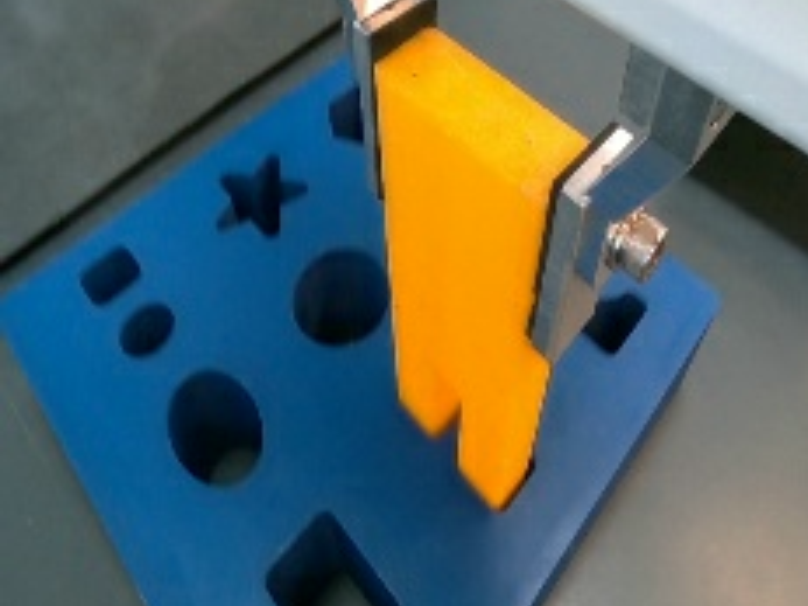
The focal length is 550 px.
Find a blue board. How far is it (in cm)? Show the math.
Location: (211, 366)
Opposite edges: (50, 269), (549, 580)
Apparent size = sqrt((549 - 50)**2 + (580 - 269)**2) = 588 px
Actual size ~ 23.3 cm
Distance = focal length * actual size / apparent size = 550 * 23.3 / 588 = 21.8 cm
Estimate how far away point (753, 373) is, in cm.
28.3
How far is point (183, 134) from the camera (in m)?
0.366
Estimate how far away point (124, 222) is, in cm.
25.5
